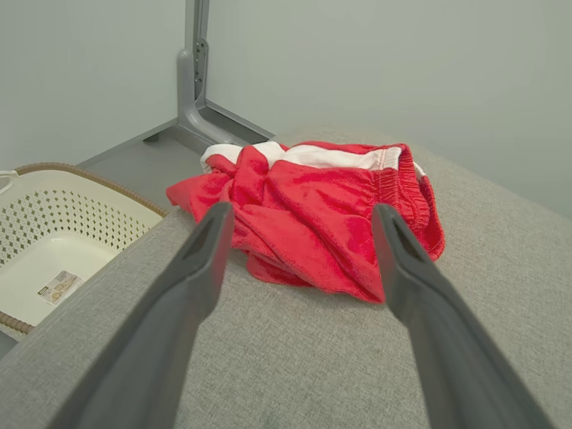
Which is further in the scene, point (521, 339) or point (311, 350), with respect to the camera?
point (521, 339)

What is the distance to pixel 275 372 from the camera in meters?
0.210

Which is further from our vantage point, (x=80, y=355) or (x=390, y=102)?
(x=390, y=102)

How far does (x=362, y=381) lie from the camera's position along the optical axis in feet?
0.703

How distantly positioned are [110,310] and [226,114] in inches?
31.86

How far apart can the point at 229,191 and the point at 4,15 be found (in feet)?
1.399

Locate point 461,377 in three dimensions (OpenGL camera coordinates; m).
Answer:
(0.030, -0.028, -0.060)

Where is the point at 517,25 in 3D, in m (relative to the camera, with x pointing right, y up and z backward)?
(0.382, 0.312, -0.547)

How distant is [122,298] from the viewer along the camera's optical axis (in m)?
0.236

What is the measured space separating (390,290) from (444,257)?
238 mm

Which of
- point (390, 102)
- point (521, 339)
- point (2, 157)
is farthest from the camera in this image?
point (390, 102)

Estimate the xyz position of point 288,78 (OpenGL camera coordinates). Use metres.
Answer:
(0.007, 0.321, -0.809)

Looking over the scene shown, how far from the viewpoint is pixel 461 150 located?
2.299 ft

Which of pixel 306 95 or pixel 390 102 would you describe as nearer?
pixel 390 102

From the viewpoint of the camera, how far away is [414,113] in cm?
70.9

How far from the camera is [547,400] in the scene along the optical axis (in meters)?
0.224

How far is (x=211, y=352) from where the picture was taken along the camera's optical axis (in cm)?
21.3

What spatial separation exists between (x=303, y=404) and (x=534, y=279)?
0.233m

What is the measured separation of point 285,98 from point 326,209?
25.60 inches

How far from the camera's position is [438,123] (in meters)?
0.695

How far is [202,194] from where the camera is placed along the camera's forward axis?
0.279 m

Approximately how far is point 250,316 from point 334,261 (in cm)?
6.6

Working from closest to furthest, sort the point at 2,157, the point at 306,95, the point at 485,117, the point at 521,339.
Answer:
the point at 521,339
the point at 2,157
the point at 485,117
the point at 306,95
